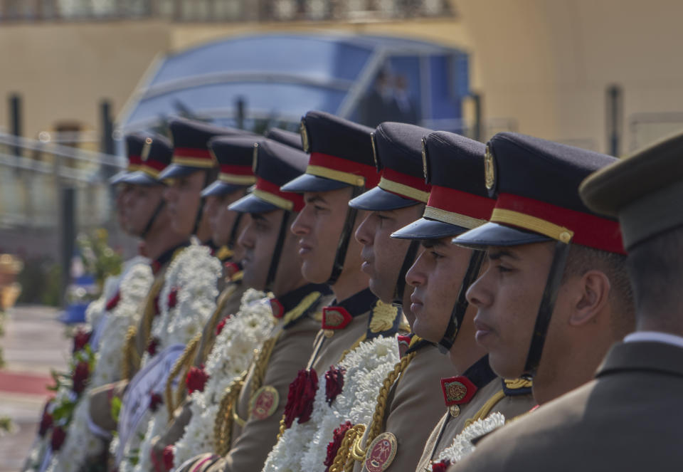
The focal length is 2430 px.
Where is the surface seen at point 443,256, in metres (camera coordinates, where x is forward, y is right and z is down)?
(4.93, 0.21, 0.04)

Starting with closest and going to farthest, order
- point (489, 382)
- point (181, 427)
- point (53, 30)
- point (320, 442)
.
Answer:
point (489, 382) < point (320, 442) < point (181, 427) < point (53, 30)

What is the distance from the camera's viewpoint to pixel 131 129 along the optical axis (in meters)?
31.4

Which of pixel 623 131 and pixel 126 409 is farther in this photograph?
pixel 623 131

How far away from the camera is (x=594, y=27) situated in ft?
161

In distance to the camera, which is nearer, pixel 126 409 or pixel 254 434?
pixel 254 434

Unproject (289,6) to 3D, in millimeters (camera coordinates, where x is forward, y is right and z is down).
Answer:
(58556, -1259, -5533)

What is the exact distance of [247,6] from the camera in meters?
58.0

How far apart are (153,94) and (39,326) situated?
849 centimetres

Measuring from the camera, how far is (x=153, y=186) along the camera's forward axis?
1186 cm

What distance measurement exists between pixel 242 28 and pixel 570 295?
53.5 m

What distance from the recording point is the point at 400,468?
5.04 m

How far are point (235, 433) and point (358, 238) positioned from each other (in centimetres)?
176

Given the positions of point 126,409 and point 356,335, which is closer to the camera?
point 356,335

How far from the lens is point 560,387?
383 cm

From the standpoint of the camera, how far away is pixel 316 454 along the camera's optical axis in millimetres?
5846

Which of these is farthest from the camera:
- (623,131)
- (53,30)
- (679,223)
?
(53,30)

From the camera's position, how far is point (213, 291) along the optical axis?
10146mm

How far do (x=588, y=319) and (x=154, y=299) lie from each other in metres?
7.51

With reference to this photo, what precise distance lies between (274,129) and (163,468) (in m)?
1.28

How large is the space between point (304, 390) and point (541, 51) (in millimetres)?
43973

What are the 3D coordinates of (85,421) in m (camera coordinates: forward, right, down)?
(11.05, -1.17, 0.84)

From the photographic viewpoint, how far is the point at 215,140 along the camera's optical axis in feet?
31.3
